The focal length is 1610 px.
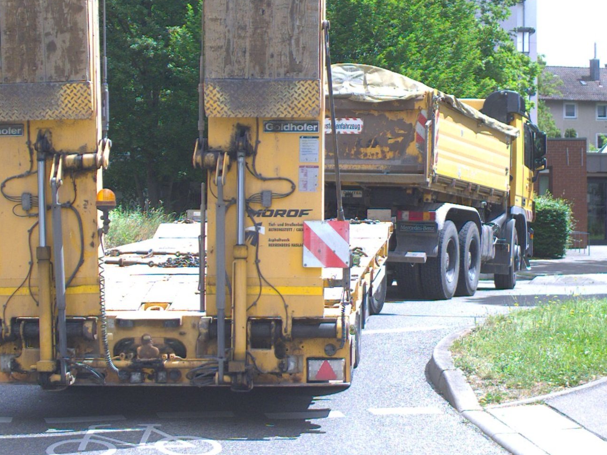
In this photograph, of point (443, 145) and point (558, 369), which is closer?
point (558, 369)

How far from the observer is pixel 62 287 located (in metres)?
9.80

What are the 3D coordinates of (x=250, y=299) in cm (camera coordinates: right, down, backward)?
(-32, 43, -966)

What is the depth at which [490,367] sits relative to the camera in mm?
12292

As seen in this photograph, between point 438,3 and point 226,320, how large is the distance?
30.6 metres

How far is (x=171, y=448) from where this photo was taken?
9487 mm

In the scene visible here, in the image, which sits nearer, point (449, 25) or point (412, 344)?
point (412, 344)

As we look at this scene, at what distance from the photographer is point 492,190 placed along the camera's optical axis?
23.1 m

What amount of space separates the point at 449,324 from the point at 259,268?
25.9 feet

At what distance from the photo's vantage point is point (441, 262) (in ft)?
69.4

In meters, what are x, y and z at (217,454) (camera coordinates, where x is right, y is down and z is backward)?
(-0.50, 1.31, -9.37)

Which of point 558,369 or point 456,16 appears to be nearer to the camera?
point 558,369

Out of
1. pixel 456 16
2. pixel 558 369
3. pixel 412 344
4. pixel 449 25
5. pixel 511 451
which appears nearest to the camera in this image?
pixel 511 451

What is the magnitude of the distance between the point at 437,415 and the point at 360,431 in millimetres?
1002

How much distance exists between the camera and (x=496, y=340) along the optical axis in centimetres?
1442

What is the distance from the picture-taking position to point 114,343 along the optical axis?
32.4 feet

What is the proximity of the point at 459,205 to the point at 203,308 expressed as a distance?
14531mm

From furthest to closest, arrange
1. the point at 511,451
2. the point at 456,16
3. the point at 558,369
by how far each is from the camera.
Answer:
the point at 456,16 > the point at 558,369 > the point at 511,451

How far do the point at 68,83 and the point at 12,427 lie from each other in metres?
2.28

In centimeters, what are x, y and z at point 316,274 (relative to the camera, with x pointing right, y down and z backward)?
(8, 28, -974)

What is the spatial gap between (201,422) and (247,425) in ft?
1.01

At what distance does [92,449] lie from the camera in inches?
372

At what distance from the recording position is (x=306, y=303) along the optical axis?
9.71 meters
